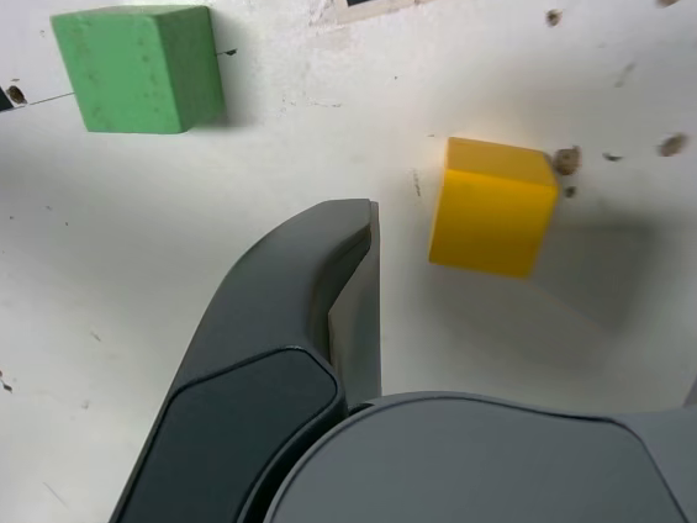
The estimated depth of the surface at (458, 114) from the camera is 0.198 metres.
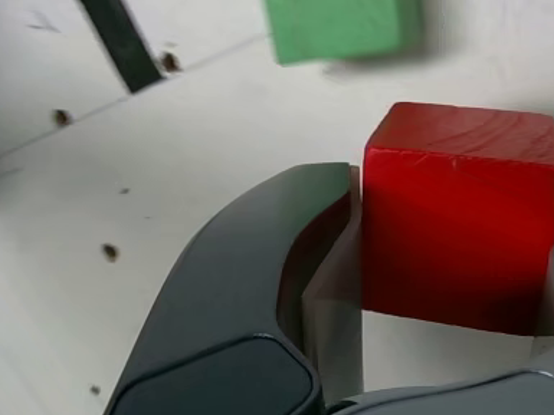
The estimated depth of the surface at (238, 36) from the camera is 0.219 metres.
